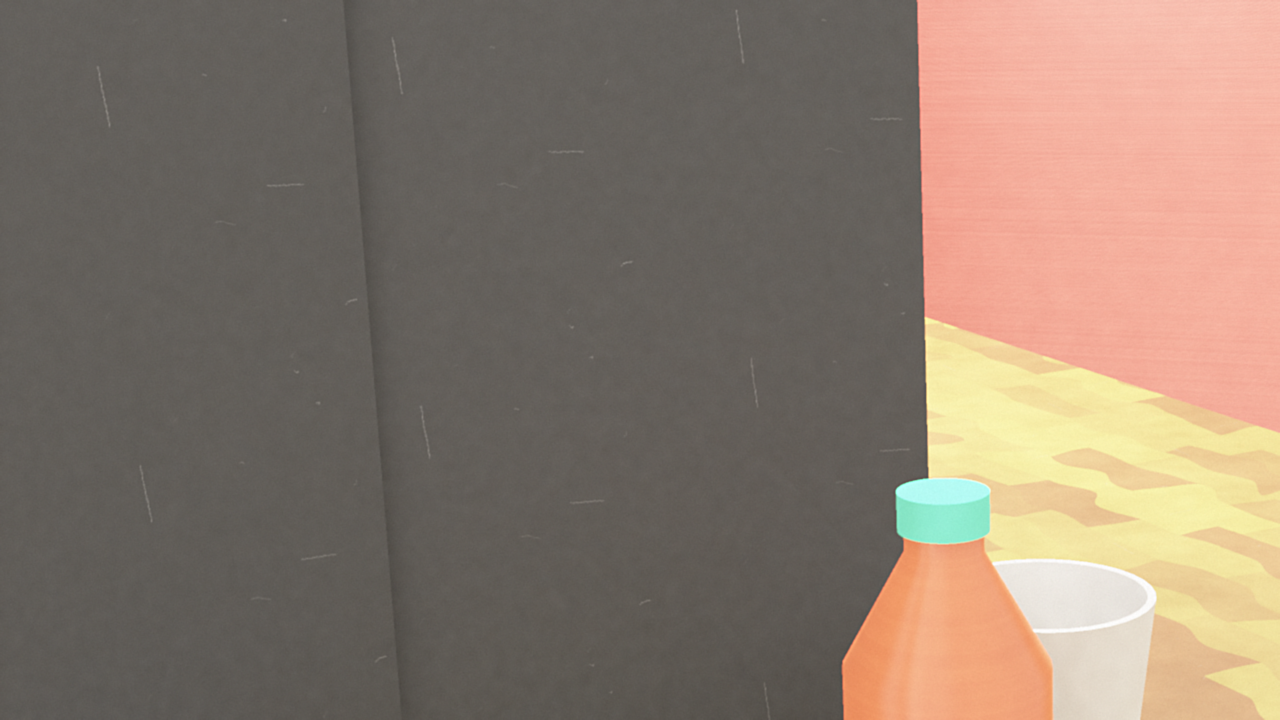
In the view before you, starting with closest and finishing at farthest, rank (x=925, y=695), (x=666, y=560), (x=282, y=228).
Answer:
1. (x=925, y=695)
2. (x=282, y=228)
3. (x=666, y=560)

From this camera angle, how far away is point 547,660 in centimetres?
80.3

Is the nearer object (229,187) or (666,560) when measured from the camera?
(229,187)

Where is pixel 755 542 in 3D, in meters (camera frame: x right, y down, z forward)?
(0.045, 0.071, 0.829)

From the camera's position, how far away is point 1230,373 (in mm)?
3886

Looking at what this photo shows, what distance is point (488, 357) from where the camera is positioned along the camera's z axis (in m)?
0.772

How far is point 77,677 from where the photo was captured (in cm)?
70.2

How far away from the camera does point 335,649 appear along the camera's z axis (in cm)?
75.8

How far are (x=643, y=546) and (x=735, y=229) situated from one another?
0.124 metres

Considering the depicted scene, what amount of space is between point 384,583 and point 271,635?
4.6 cm

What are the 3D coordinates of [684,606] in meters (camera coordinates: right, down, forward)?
(0.017, 0.094, 0.822)

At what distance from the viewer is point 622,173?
0.779m

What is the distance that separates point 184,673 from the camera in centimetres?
72.5

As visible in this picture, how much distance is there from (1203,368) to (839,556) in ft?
10.516

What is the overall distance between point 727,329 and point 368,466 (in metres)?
0.147

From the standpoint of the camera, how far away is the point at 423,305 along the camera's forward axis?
0.759 m

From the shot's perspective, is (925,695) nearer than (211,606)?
Yes

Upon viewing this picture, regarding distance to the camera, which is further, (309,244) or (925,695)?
(309,244)

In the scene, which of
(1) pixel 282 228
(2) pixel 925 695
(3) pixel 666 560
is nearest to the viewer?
(2) pixel 925 695

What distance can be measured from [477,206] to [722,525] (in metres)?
0.160

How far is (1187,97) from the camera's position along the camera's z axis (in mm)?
3812

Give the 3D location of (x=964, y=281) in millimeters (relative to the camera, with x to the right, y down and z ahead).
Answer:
(616, -149, 4071)

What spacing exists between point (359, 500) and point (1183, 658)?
0.494 metres
